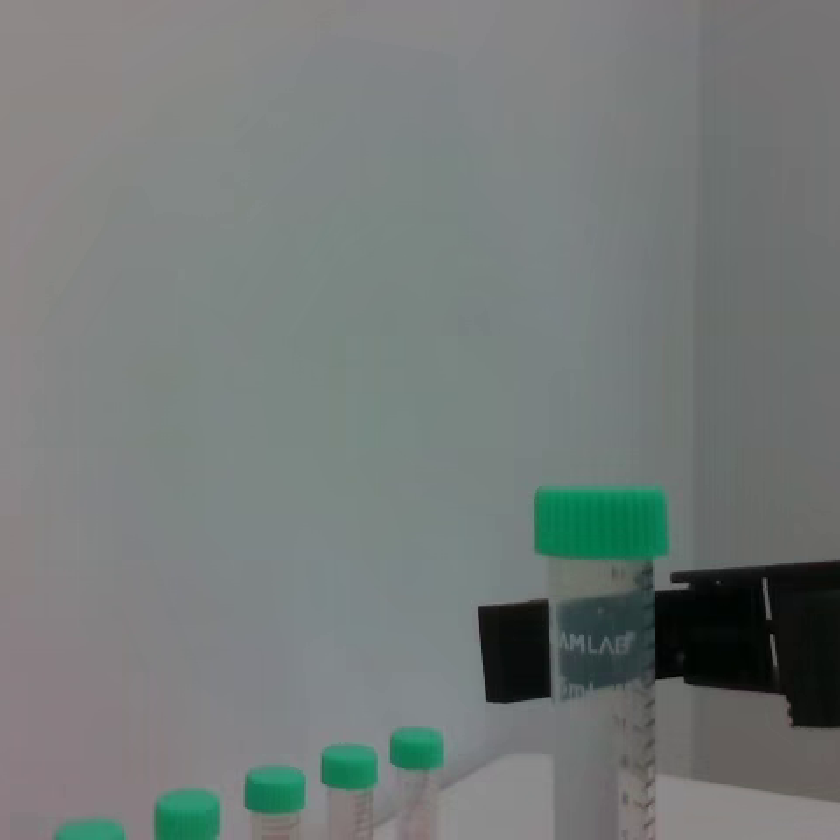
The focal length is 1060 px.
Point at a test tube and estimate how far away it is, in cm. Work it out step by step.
Pixel: (349, 769)
Endpoints: (329, 791), (373, 791)
Apparent span = 373 - 329 = 44 px
True span: about 1.8 cm
Depth = focal length * true span / apparent span = 1060 * 1.8 / 44 = 43.4 cm
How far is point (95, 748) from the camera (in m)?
0.51
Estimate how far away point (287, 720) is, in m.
0.62
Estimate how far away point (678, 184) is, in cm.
103.6
